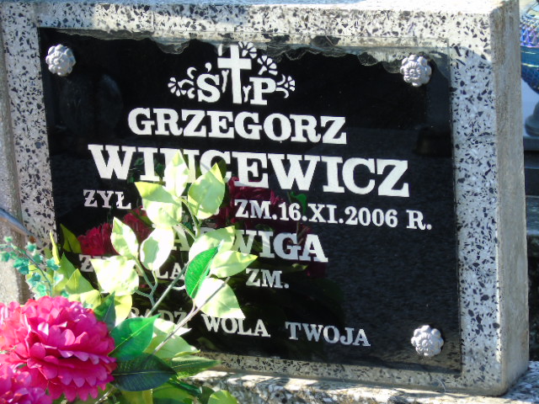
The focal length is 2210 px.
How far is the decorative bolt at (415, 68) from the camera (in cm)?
238.6
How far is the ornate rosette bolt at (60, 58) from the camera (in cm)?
253.9
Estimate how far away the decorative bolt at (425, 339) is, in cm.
247.7
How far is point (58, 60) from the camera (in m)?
2.53
